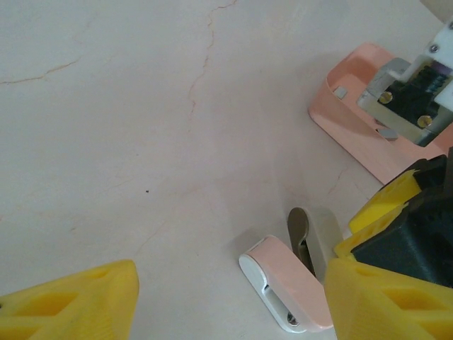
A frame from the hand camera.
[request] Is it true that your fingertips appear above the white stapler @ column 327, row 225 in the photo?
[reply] No.
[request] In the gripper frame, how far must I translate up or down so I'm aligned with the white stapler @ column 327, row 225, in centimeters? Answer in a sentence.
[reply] Go 5.4 centimeters down.
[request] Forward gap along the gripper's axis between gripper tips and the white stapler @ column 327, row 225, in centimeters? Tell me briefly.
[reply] Looks like 9.8 centimeters.
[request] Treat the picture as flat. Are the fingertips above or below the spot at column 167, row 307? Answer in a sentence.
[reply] The fingertips appear above the spot at column 167, row 307 in the picture.
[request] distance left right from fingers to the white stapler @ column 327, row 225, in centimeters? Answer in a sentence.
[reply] My estimate is 7.2 centimeters right.
